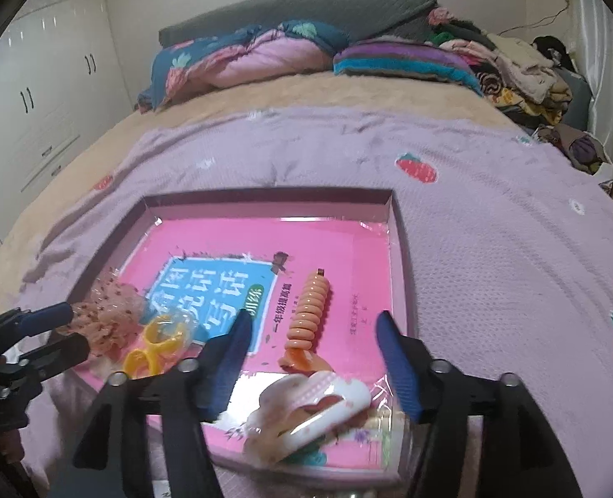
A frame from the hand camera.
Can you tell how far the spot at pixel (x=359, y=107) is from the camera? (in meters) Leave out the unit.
0.513
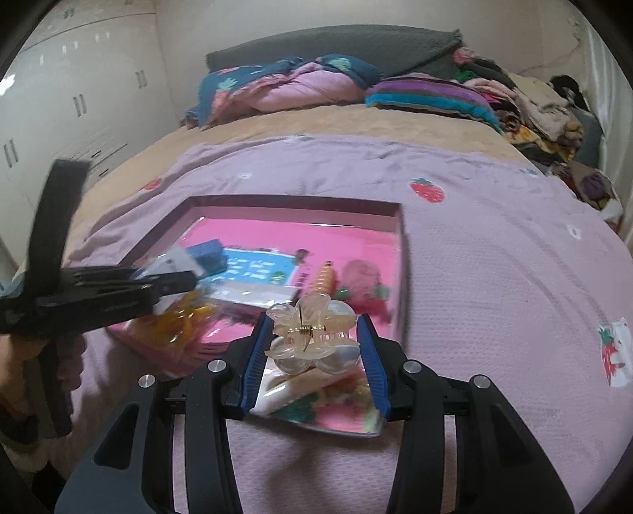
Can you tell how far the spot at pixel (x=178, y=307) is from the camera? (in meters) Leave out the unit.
0.193
